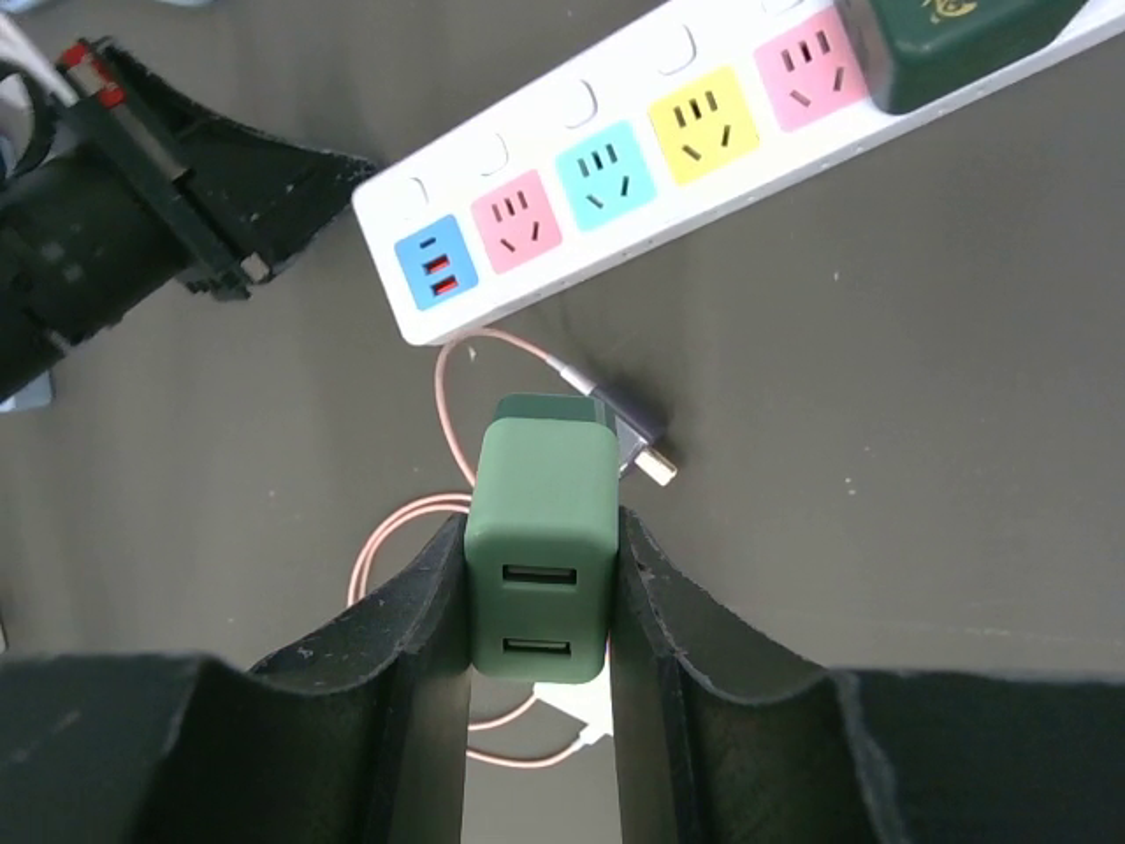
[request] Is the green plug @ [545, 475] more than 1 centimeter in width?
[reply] yes
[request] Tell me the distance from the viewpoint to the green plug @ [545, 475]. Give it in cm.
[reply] About 12.5 centimeters from the camera.
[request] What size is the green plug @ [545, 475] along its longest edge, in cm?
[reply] 5.6 centimeters.
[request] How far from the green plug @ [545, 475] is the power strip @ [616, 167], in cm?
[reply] Just about 18.6 centimeters.
